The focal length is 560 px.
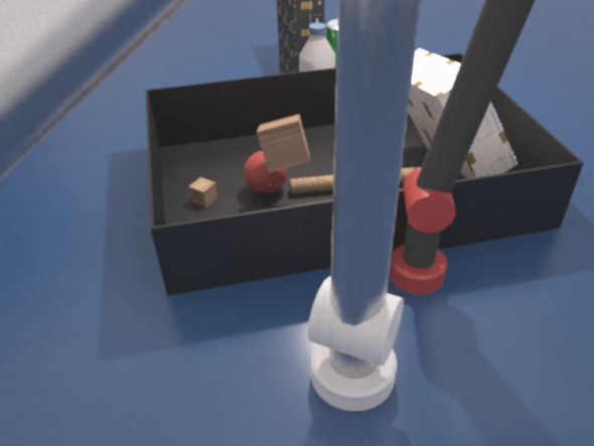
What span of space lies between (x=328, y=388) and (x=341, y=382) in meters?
0.02

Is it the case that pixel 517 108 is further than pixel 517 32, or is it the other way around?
pixel 517 108

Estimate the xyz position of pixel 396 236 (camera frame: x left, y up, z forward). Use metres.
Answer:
(-0.141, -0.019, 0.802)

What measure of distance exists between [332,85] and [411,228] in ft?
1.47

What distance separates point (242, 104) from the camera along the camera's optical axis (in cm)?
105.9

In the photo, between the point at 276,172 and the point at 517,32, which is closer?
the point at 517,32

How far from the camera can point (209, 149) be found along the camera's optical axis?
3.502 feet

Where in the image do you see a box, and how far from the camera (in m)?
(296, 13), 1.097 m

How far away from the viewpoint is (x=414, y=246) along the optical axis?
2.413ft

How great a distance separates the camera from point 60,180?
1.00 metres

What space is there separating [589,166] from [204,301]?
0.71 metres

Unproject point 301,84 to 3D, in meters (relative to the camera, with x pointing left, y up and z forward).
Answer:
(-0.009, 0.259, 1.061)

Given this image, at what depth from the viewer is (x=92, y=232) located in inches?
35.01

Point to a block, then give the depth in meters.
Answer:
[203,191], 0.909 meters

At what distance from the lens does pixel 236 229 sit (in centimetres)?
73.0

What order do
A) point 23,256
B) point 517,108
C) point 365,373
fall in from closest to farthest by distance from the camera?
point 365,373 < point 23,256 < point 517,108

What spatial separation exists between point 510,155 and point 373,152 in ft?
1.63

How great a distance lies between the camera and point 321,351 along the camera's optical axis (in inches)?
25.68

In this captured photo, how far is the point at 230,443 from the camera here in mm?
603
